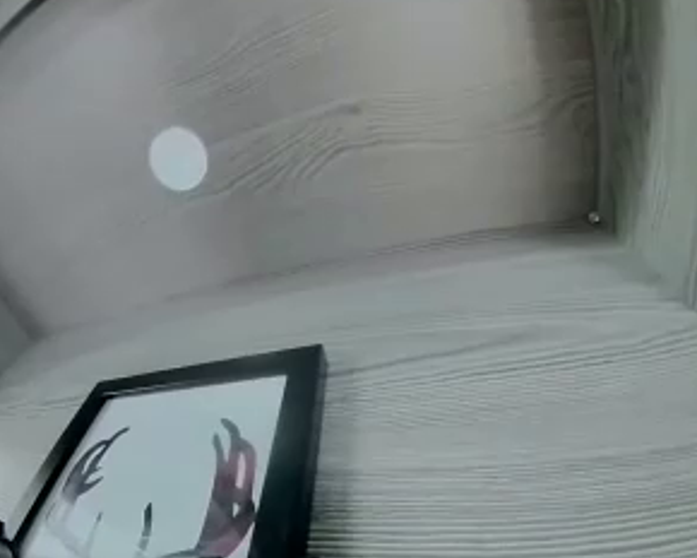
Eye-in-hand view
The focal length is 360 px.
Q1. Which one's further back, pixel column 164, row 374 or pixel column 99, row 236?
A1. pixel column 99, row 236

Q2. Let me know the depth of pixel column 78, row 479. Measure in mm. Digits only.
A2. 121

Q3. Estimate how far from the lens pixel column 532, row 321 is. Measure in mm. Digits only.
A3. 185

Q4. How far is pixel column 532, row 321 from pixel column 164, row 374 (mm)? Digits only.
A4. 199

Q5. Which of pixel column 429, row 549 or pixel column 414, row 424 is the shorter distance from the camera?
A5. pixel column 429, row 549

